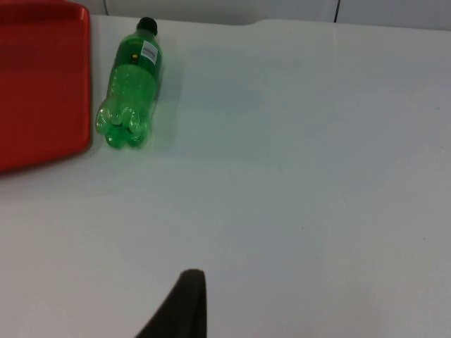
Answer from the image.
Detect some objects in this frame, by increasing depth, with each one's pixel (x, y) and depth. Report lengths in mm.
- green plastic bottle: [124, 117], 492 mm
- red plastic tray: [45, 107], 575 mm

